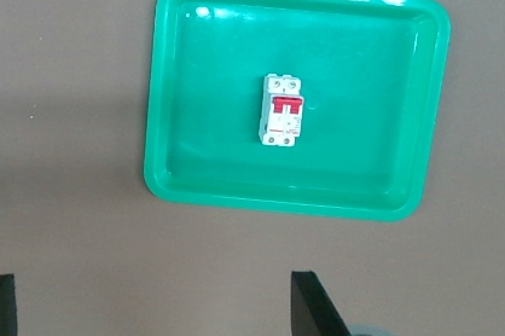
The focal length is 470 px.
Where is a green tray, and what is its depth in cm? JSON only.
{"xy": [367, 53], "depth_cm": 55.4}
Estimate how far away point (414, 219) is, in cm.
58.3
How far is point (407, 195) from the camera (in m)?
0.555
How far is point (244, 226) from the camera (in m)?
0.594
